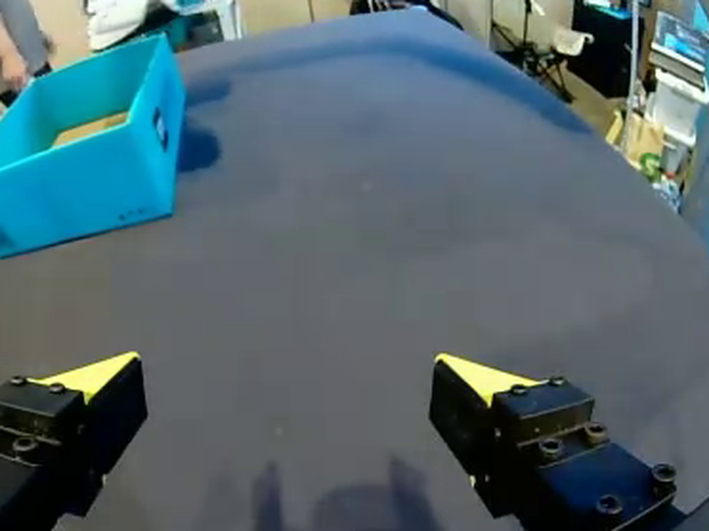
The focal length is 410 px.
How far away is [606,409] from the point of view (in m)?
0.290

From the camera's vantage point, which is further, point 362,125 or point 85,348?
point 362,125

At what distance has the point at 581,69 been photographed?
2192mm

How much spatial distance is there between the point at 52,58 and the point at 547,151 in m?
2.737

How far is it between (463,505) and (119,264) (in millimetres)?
433

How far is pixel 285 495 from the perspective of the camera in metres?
0.269

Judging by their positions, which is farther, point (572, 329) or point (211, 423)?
point (572, 329)

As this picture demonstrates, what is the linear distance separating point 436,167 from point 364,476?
37.3cm

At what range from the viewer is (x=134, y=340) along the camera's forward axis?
0.354 m

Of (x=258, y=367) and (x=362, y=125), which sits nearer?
(x=258, y=367)

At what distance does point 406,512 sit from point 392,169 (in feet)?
1.281

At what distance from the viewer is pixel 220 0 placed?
158.6 cm

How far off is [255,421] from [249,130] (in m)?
0.444

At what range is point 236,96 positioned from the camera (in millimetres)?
665

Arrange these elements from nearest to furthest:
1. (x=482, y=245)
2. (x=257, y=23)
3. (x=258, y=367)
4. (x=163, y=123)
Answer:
(x=258, y=367)
(x=482, y=245)
(x=163, y=123)
(x=257, y=23)

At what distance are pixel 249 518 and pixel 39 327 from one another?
322 mm

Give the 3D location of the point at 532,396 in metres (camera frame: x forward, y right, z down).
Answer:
(0.085, 0.042, 0.031)

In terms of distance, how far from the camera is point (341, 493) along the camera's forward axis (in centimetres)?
27.0

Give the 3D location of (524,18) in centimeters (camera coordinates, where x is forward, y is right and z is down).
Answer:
(171.3, 96.1, -124.3)

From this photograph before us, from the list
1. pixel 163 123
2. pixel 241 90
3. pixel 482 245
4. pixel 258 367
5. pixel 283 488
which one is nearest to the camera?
pixel 283 488

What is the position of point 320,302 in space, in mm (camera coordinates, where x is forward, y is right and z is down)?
(382, -32, 35)

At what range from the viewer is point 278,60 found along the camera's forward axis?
762mm

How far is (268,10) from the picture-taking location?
198.7cm
